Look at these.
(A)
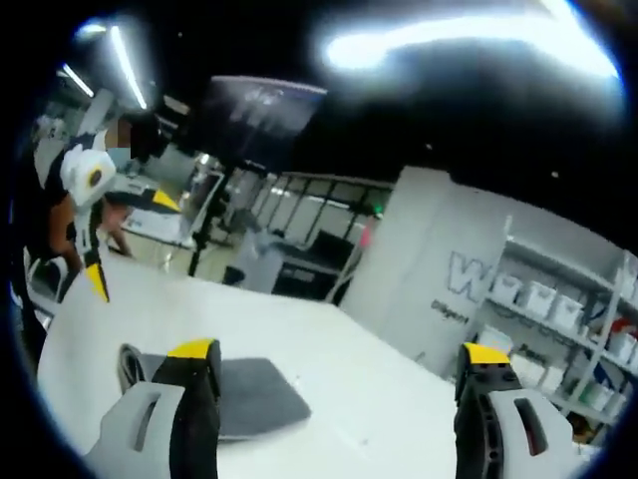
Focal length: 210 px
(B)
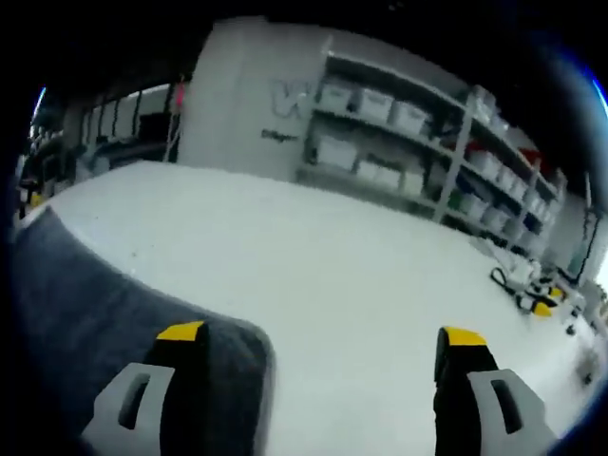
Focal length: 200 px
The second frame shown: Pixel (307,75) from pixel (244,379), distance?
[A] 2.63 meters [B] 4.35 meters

[A] 2.63 meters

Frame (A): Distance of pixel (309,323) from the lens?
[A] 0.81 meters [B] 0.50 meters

[A] 0.81 meters

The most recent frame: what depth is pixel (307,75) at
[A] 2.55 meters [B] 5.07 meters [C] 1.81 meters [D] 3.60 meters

[C] 1.81 meters

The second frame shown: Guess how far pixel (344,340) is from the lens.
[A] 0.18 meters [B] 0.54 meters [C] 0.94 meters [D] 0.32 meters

[A] 0.18 meters

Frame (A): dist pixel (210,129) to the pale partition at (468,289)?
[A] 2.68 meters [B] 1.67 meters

[A] 2.68 meters

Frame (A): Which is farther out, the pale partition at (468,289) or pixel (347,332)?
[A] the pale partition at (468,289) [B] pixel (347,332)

[A] the pale partition at (468,289)

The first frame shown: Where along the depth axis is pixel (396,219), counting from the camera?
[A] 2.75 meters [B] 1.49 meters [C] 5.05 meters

[A] 2.75 meters

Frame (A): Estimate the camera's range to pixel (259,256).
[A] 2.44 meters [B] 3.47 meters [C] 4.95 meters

[A] 2.44 meters

